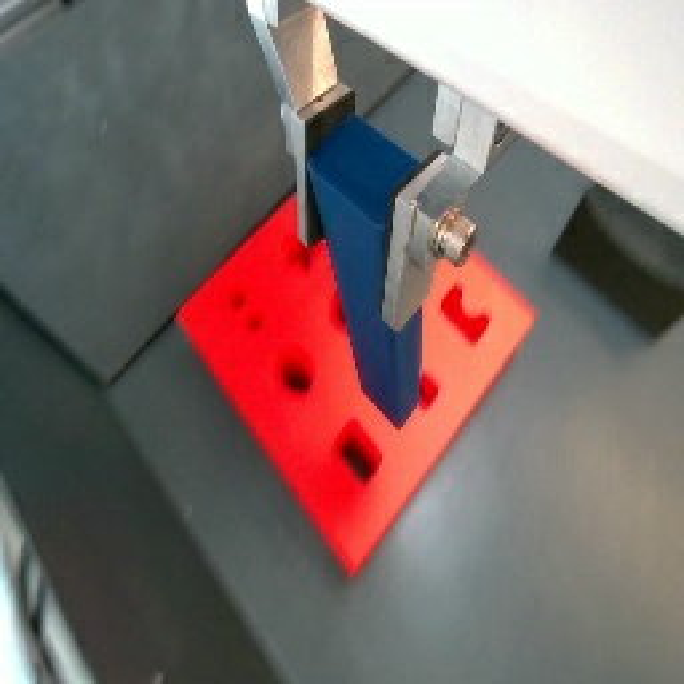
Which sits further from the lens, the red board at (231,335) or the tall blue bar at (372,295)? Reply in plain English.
The red board is deeper.
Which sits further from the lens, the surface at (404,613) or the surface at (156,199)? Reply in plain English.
The surface at (156,199) is deeper.
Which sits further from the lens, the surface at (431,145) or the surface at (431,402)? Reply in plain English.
The surface at (431,145) is deeper.
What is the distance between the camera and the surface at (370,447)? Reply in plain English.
It's roughly 13.8 in from the lens.
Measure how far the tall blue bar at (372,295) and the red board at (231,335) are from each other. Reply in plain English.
They're about 9.3 in apart.
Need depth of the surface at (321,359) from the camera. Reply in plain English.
That's 14.2 in.
